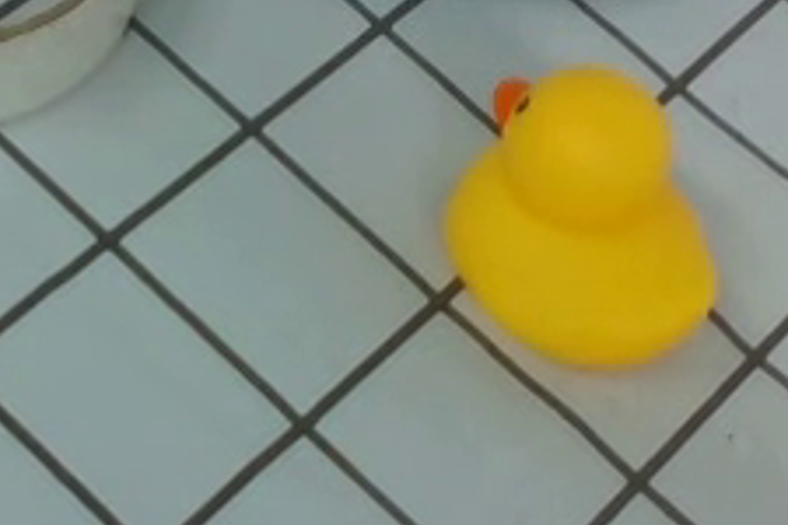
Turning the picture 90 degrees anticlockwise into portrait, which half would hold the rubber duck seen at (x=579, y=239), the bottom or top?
Top
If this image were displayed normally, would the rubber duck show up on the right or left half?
Right
